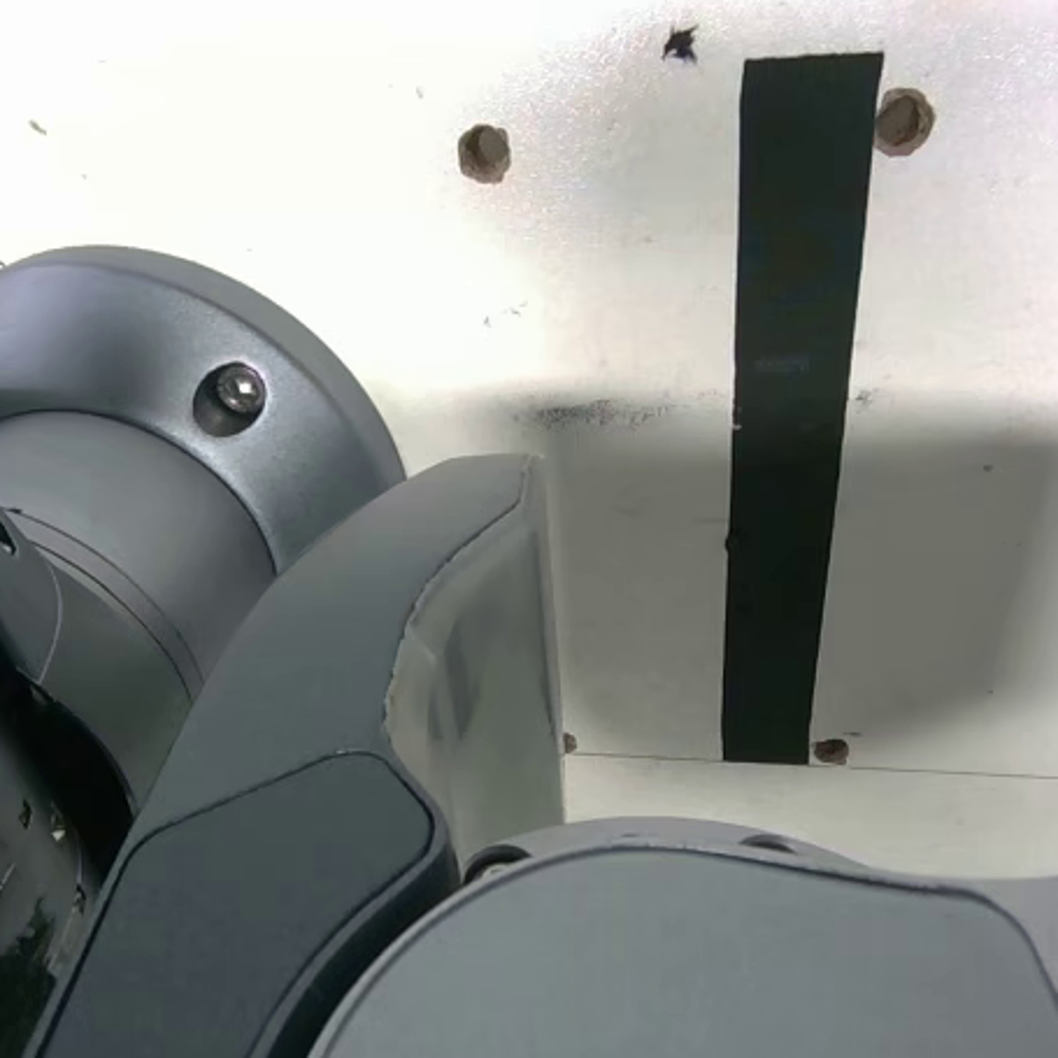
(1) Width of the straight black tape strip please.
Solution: 2 centimetres
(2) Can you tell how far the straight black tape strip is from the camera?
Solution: 16 centimetres
